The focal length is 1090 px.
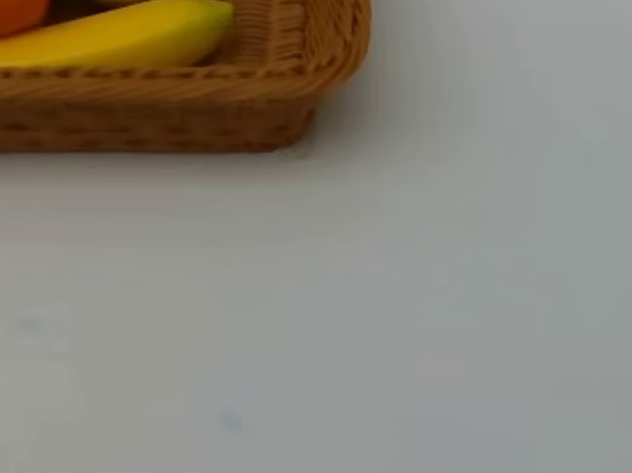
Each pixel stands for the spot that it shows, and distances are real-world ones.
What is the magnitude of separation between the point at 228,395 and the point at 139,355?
0.04m

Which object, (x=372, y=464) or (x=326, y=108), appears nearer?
(x=372, y=464)

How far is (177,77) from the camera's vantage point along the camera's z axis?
502 millimetres

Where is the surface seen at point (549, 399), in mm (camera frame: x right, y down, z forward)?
(95, 67, 442)

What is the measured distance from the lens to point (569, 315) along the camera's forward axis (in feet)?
1.55

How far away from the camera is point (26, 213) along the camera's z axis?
53.0 cm

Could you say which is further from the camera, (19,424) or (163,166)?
(163,166)

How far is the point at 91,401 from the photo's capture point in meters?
0.46

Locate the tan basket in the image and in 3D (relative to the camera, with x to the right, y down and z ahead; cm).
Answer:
(70, 113), at (-11.2, -5.6, 52.2)

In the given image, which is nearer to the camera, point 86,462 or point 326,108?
point 86,462

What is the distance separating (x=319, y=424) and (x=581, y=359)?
0.375ft

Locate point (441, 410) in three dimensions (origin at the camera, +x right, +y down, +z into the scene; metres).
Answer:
(0.051, 0.071, 0.442)

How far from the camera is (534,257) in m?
0.50

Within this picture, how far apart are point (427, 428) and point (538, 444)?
0.147 feet

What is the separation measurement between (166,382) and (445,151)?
18.5 centimetres

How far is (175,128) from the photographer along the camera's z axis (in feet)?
1.74

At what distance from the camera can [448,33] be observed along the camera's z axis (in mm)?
612

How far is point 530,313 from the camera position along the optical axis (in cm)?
47.4
